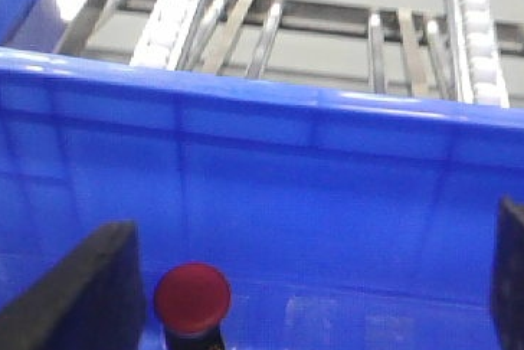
will need to grip the dark red button, how wide is it
Use inches. Digits only.
Answer: 1.5
Let me know the depth of the dark red button. Use inches. Digits only.
Answer: 14.2
